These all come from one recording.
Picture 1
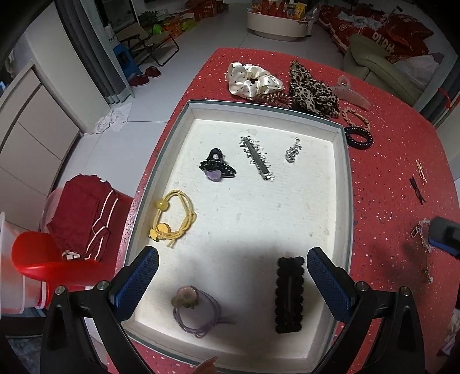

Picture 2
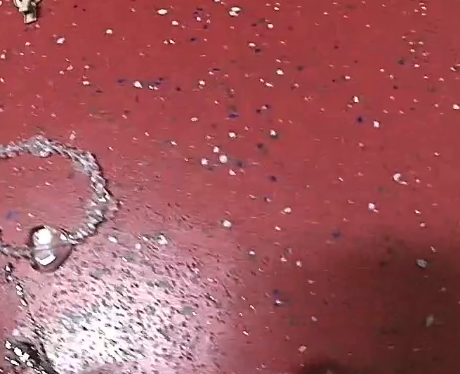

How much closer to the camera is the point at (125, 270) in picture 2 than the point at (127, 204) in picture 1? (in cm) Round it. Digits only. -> 38
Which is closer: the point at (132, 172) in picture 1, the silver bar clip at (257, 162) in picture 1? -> silver bar clip at (257, 162) in picture 1
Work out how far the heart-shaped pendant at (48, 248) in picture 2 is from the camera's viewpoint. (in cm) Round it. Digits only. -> 16
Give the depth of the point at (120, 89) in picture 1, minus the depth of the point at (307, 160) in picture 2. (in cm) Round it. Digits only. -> 82
